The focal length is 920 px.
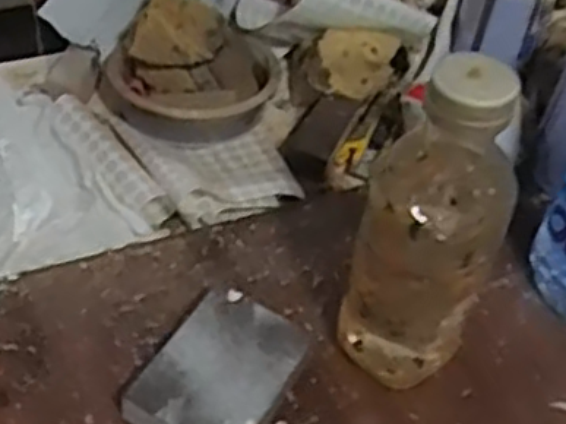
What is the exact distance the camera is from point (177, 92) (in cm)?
73.8

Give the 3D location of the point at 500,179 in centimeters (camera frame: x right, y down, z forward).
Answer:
(10.9, -1.7, 47.6)

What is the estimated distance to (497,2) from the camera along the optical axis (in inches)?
28.28

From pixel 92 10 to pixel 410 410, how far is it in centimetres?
45.2

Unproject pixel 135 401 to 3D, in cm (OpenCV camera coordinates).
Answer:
(-8.2, 10.5, 51.1)

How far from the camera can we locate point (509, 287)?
25.09 inches

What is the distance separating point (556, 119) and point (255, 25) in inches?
9.83

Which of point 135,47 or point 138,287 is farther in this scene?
point 135,47

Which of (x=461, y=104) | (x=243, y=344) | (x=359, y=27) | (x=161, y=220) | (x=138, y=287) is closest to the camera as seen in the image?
(x=461, y=104)

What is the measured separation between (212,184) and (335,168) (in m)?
0.107

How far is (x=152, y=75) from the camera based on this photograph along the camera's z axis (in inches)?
28.91

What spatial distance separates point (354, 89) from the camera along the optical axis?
0.751 metres

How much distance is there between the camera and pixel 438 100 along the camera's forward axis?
0.433m

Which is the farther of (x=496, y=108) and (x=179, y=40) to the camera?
(x=179, y=40)

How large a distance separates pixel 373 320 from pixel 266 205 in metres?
0.161

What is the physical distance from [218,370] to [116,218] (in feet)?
0.528

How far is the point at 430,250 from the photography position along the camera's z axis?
0.466 m

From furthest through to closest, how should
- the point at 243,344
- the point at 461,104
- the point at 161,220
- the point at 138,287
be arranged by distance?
the point at 161,220, the point at 138,287, the point at 243,344, the point at 461,104

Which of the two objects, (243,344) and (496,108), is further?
(243,344)

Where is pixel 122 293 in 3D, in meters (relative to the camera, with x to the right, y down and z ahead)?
(-0.104, 0.052, 0.590)

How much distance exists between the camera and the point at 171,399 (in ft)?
1.675

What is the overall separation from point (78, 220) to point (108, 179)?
0.122 feet

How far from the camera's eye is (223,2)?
0.786m
